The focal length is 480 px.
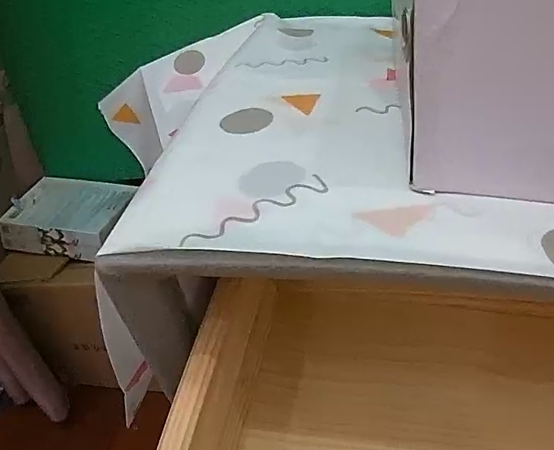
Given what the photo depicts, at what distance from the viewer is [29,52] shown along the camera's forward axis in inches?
21.87

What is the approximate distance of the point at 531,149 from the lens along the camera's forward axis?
0.578 ft

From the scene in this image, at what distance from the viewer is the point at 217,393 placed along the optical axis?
0.224m

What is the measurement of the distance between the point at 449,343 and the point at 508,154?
16.2cm

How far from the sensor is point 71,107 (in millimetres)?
606

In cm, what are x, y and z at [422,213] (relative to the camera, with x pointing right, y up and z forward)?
(5.9, 0.6, 18.9)

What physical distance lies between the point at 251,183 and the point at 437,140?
0.085 m

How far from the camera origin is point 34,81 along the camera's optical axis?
58.2 cm

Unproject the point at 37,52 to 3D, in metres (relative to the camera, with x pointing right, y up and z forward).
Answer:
(-0.311, 0.252, 0.556)

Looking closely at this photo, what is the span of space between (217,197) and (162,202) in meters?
0.027

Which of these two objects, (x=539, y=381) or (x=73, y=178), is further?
(x=73, y=178)

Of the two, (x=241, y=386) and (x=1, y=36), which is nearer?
(x=241, y=386)

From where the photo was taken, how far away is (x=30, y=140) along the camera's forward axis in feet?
2.090

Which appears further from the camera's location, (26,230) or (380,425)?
(26,230)

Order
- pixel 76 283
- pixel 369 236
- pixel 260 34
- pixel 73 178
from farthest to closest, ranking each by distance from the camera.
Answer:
pixel 73 178 → pixel 76 283 → pixel 260 34 → pixel 369 236

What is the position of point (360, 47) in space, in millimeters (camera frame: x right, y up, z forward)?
(66, 152, 376)

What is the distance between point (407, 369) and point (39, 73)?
0.587 m

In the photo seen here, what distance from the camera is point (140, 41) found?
545mm

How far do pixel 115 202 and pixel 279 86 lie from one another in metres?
0.377

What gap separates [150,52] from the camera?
21.79 inches

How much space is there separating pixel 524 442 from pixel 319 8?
465mm

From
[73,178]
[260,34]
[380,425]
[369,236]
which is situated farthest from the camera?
[73,178]

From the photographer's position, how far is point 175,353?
0.248 m
